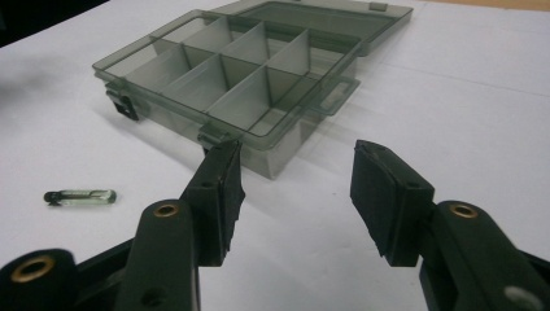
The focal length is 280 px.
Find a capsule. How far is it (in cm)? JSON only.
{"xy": [81, 196], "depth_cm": 19.3}
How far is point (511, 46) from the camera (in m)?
0.262
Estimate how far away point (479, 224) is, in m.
0.062
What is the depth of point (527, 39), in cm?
26.7
